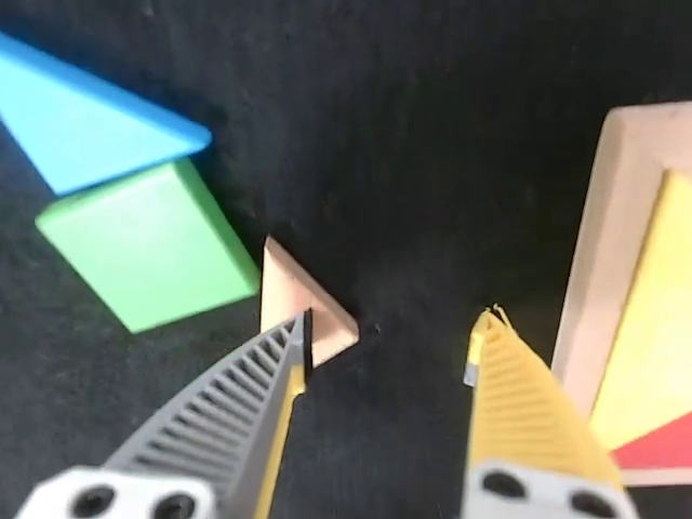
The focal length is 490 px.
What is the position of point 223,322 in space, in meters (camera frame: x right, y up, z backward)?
(-0.029, -0.018, -0.129)

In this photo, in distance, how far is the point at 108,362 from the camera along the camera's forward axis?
0.452 ft

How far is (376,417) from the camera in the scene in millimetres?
149

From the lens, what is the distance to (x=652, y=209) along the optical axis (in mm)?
101

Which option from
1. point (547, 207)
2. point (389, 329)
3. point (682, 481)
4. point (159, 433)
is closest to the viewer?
point (159, 433)

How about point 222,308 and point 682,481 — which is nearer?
point 222,308

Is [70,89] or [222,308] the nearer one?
[70,89]

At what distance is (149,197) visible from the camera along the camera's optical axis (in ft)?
0.321

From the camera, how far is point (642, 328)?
11.7 cm

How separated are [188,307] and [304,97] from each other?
0.054 metres

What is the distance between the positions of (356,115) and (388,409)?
90 mm

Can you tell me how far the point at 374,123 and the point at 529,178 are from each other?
0.035m

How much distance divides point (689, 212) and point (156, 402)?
0.473ft

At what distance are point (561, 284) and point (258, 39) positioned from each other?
0.088 meters

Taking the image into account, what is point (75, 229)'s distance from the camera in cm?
10.3

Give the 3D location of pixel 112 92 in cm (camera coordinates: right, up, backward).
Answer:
(-4.1, 3.0, -9.1)

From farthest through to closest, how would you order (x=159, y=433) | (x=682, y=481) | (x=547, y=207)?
(x=682, y=481)
(x=547, y=207)
(x=159, y=433)

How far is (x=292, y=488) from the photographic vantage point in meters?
0.171

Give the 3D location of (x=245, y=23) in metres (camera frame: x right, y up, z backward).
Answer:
(-0.016, 0.041, -0.088)

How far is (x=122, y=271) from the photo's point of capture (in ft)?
0.357

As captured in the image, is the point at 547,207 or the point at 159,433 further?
the point at 547,207

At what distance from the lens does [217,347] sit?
0.134 meters

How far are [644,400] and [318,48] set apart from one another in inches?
4.80
